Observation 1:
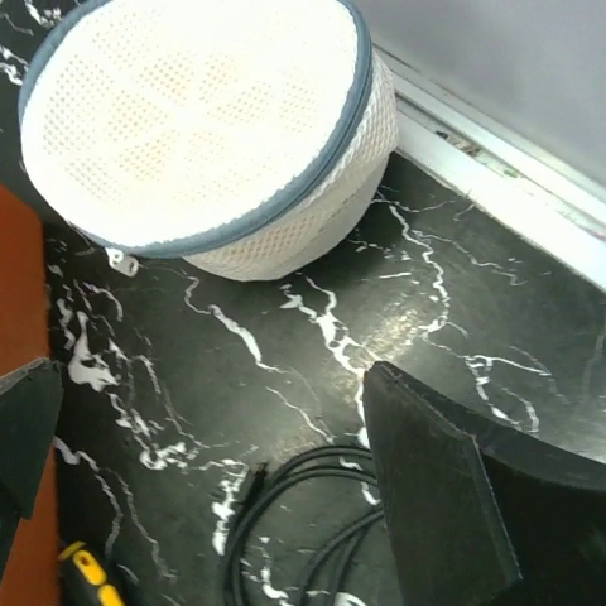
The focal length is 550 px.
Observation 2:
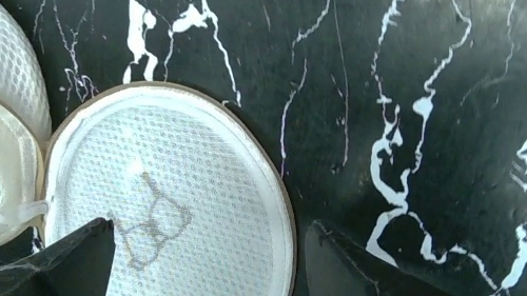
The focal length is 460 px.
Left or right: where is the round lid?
Left.
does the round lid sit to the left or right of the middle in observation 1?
Left.
